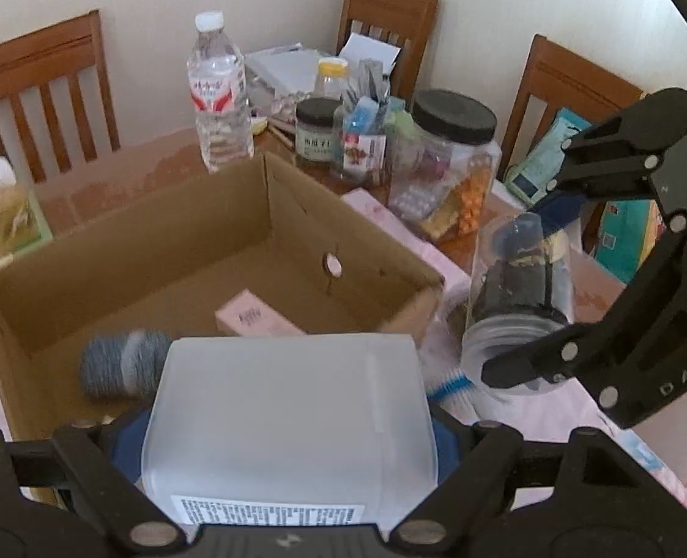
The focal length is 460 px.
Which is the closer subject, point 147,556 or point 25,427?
point 147,556

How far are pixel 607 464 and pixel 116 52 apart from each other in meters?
1.376

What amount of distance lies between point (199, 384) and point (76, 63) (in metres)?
1.218

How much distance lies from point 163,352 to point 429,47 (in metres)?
1.283

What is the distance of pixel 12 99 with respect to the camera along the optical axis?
0.886 meters

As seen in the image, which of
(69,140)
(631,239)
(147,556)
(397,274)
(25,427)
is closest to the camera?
(147,556)

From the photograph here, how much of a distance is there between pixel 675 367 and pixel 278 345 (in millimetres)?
127

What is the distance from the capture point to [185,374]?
0.435ft

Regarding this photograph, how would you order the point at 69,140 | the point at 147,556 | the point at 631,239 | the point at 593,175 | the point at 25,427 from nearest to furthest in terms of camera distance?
the point at 147,556
the point at 593,175
the point at 25,427
the point at 631,239
the point at 69,140

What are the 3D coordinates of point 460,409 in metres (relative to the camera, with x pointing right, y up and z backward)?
(0.088, -0.095, -0.320)

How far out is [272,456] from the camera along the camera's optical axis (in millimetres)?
113

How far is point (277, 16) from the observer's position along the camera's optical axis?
51.88 inches

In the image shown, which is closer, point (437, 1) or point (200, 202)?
point (200, 202)

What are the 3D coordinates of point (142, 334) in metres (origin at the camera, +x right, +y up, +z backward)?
(-0.159, -0.044, -0.337)

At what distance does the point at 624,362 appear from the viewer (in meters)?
0.127

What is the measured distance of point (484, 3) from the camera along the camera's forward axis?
3.442 ft

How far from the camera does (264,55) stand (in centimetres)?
125.9

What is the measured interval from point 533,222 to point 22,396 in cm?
33.6

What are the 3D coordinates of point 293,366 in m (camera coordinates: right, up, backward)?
(-0.015, -0.027, -0.137)

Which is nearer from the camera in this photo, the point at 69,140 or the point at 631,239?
the point at 631,239

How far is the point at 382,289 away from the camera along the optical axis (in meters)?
0.374

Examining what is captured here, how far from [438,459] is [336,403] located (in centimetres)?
3.3

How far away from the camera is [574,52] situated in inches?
36.32
